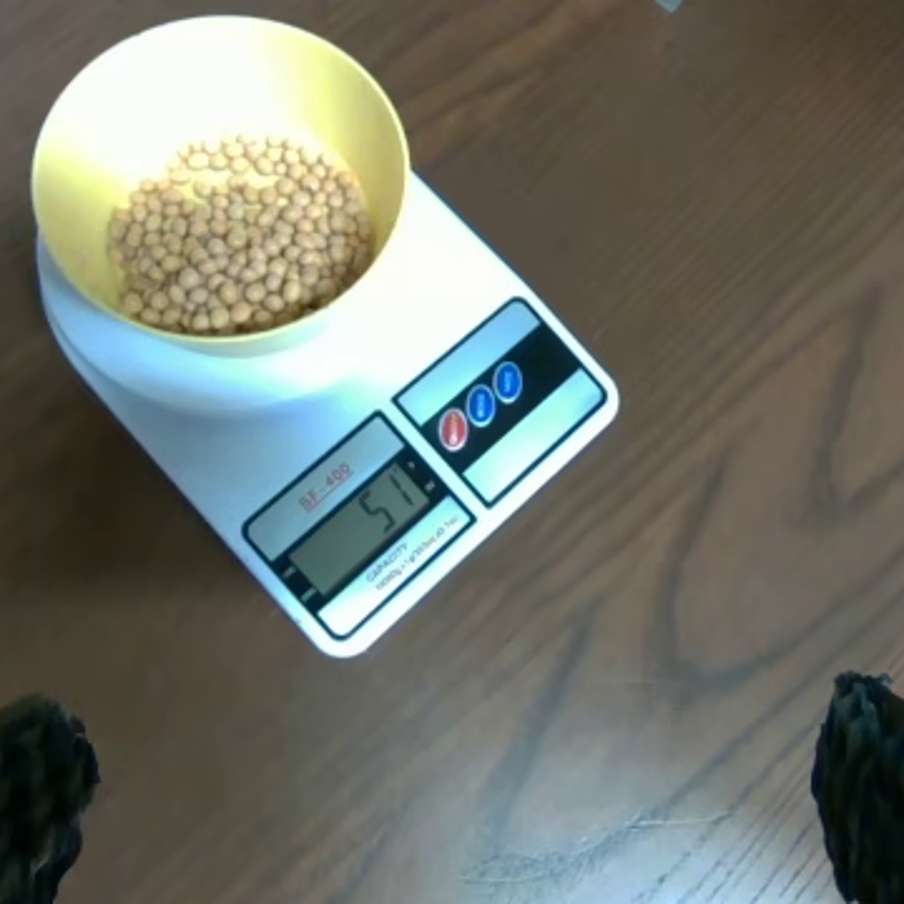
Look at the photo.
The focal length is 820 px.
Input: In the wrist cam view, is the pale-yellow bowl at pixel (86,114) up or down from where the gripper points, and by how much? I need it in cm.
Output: up by 6
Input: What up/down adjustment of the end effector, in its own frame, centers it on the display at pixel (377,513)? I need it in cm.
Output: down by 8
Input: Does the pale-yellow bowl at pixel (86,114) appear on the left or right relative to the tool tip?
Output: left
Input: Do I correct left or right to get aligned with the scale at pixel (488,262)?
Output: right
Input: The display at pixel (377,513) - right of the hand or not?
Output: no
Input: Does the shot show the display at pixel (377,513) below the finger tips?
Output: no
